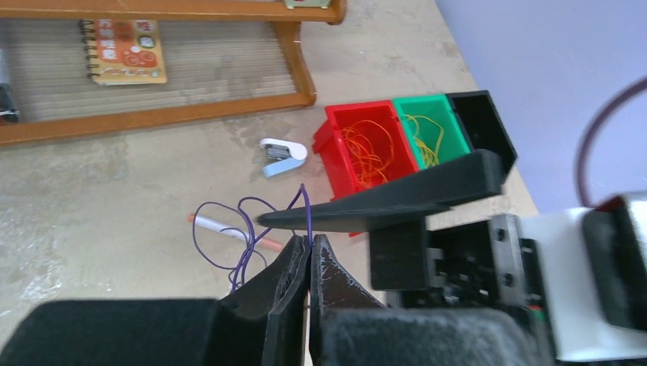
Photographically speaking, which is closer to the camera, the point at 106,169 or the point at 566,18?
the point at 106,169

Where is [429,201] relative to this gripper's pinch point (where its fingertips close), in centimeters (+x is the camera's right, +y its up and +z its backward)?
(5.6, 1.8, -0.7)

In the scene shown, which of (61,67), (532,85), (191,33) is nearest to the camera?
(61,67)

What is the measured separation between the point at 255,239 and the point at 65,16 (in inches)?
11.38

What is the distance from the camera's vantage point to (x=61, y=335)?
31 millimetres

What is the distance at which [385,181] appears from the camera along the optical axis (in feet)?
1.761

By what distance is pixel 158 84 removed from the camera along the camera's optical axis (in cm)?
44.2

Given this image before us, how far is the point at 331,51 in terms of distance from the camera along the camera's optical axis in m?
0.595

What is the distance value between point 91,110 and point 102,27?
0.358 feet

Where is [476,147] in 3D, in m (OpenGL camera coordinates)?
(0.299, 0.078, -0.659)

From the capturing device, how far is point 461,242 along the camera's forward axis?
0.175 m

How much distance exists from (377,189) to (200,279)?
0.309m

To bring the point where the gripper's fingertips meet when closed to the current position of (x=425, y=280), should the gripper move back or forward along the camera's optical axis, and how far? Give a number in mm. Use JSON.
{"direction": "forward", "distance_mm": 25}

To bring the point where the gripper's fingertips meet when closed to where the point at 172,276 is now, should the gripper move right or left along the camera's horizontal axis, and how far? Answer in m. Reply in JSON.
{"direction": "left", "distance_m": 0.176}

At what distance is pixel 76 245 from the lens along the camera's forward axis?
35.3cm

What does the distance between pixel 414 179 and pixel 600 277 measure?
83 mm

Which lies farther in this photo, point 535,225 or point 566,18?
point 566,18

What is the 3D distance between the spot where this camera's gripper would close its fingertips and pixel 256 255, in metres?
0.302

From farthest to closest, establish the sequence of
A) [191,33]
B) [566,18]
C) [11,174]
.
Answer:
[566,18], [191,33], [11,174]

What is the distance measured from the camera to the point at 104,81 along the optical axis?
390 millimetres

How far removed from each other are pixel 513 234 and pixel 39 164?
461 mm

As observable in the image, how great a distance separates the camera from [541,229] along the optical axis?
15.2 centimetres

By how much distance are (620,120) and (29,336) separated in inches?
30.85

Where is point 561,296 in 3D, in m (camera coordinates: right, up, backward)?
(0.101, -0.048, -0.141)

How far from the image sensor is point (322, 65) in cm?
57.5

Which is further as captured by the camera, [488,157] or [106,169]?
[106,169]

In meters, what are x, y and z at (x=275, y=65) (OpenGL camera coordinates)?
(-0.085, 0.195, -0.532)
